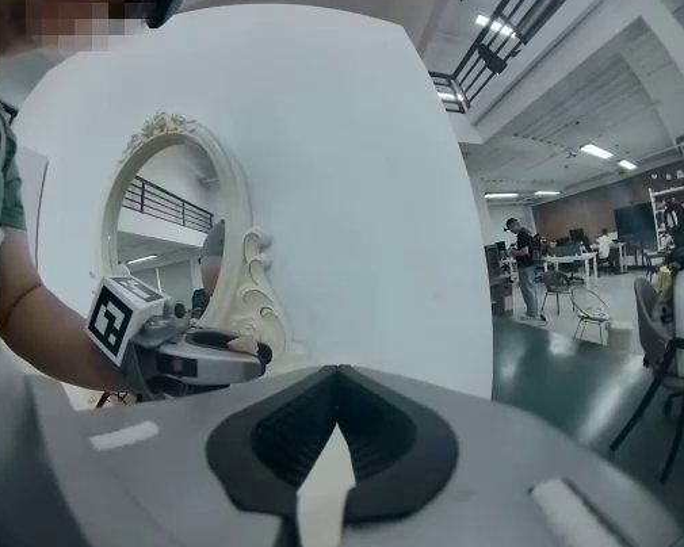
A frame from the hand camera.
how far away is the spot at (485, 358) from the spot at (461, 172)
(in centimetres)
57.6 cm
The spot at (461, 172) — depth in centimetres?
52.9 cm
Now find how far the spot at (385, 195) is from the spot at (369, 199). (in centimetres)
4.6 cm
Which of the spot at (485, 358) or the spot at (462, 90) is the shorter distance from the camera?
The spot at (485, 358)
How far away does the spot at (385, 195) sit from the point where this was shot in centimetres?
50.1 cm
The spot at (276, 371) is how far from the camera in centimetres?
45.0 cm
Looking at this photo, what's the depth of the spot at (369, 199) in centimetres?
49.6 cm
